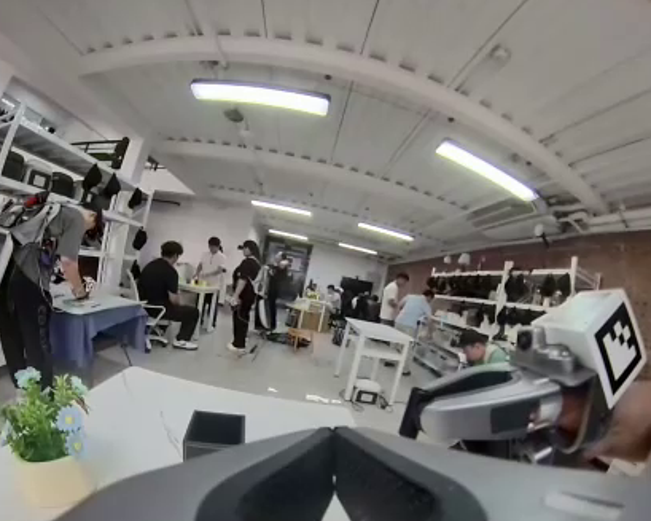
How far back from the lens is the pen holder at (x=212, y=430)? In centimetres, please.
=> Roughly 30.9 centimetres.
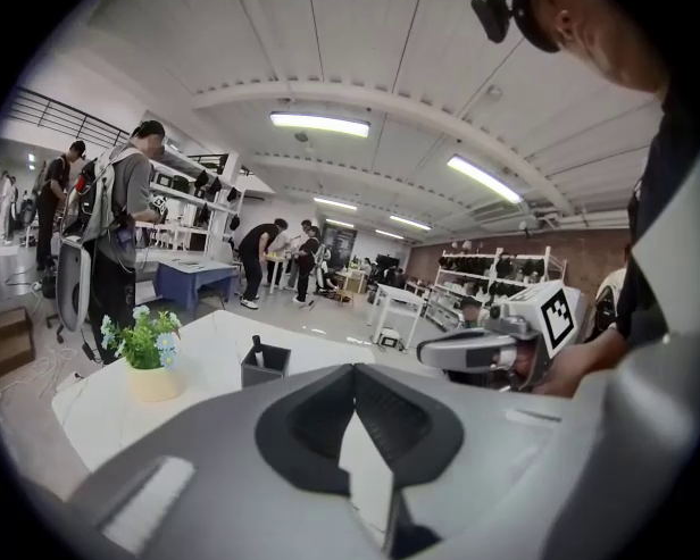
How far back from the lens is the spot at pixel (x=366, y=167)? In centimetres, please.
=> Roughly 300.8 centimetres.
